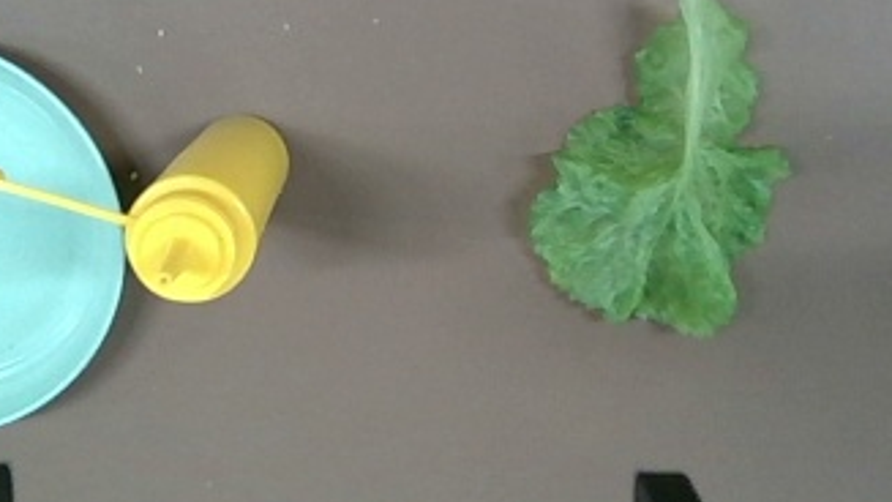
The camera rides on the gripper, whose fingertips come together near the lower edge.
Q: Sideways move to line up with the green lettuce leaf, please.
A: 5 inches to the right
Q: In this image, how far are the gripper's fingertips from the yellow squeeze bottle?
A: 8 inches
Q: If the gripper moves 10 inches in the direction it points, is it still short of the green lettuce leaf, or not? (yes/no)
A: Yes
